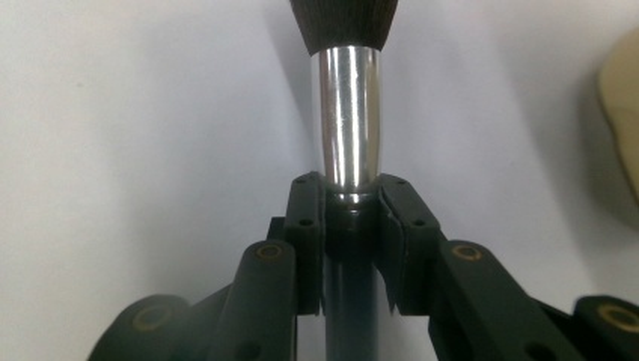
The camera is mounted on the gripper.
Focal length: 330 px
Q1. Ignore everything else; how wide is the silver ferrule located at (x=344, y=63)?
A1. 1.7 cm

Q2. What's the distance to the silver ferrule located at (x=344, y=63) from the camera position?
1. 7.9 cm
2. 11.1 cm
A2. 1

